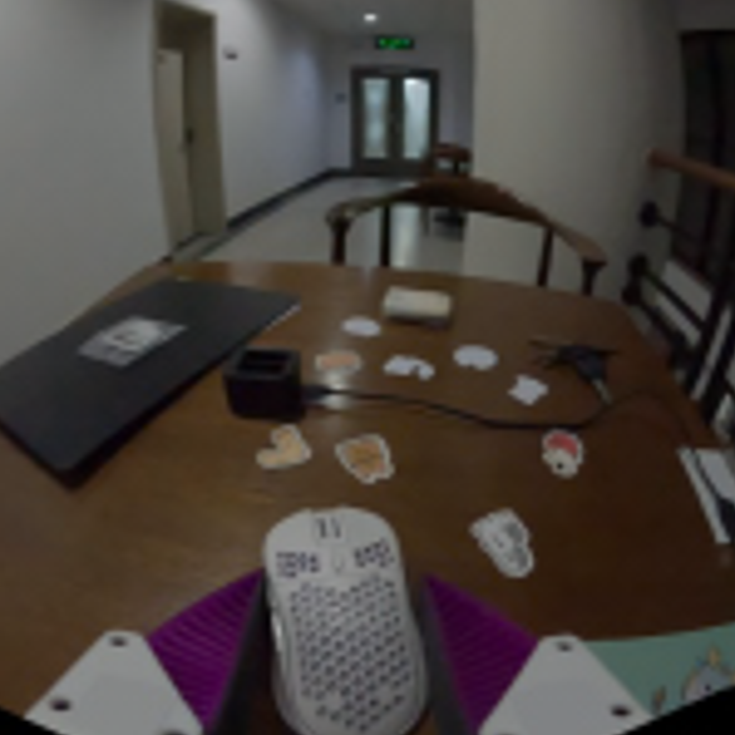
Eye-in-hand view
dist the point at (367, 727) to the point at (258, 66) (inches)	188.2
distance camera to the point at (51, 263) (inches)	67.1
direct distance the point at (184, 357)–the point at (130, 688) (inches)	12.7
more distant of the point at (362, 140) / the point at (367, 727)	point at (362, 140)
